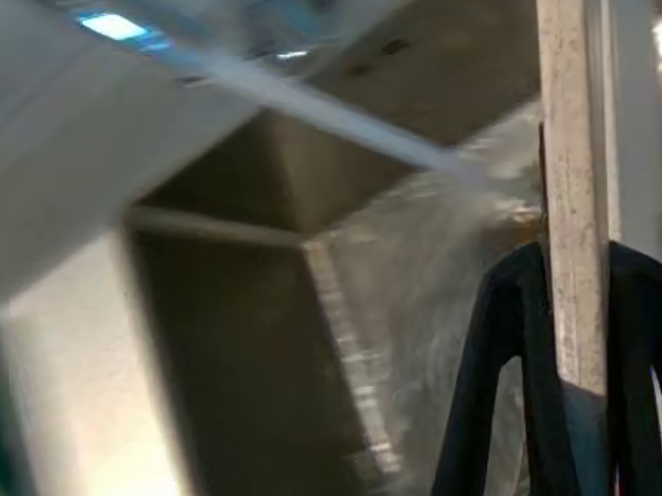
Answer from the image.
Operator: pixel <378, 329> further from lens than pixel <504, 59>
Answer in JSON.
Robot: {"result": true}
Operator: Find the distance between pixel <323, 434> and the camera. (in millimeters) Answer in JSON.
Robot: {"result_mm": 862}
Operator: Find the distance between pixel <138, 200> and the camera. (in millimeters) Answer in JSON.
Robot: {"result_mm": 823}
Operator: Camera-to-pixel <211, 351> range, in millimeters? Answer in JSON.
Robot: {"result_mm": 826}
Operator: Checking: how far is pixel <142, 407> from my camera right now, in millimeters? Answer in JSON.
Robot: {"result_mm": 795}
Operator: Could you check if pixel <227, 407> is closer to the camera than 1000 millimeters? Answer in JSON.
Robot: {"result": true}
